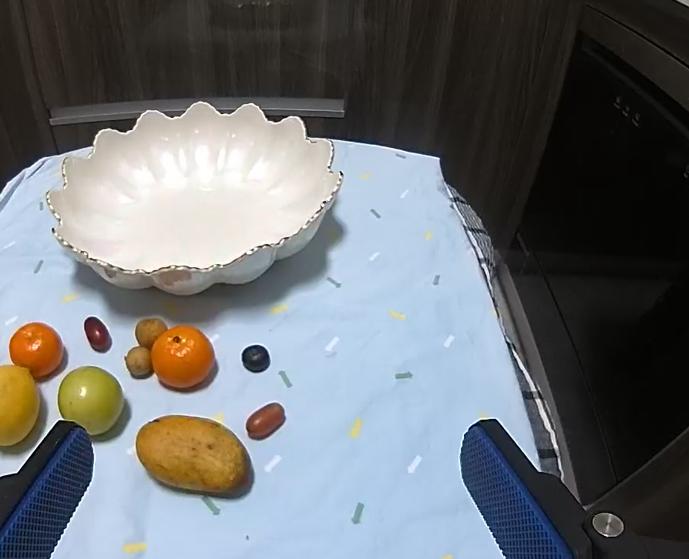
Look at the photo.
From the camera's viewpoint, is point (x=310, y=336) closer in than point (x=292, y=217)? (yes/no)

yes

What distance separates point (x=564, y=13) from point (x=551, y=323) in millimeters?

589

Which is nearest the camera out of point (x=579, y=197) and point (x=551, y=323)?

point (x=579, y=197)

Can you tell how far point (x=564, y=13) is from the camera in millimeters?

694

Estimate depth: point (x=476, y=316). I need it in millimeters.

404

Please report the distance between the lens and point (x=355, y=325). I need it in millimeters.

394

